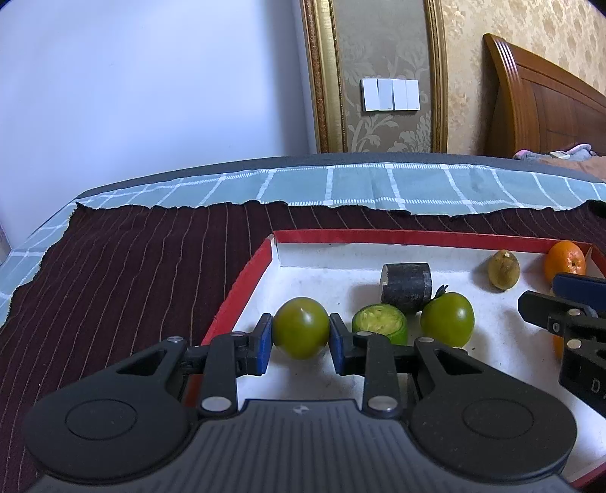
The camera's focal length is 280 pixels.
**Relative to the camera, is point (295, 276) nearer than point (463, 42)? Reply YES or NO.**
YES

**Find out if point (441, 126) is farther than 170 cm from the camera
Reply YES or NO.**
NO

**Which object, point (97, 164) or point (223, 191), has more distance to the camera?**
point (97, 164)

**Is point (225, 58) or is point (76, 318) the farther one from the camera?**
point (225, 58)

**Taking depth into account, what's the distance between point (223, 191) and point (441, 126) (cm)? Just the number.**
68.1

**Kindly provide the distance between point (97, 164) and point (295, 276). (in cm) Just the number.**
82.9

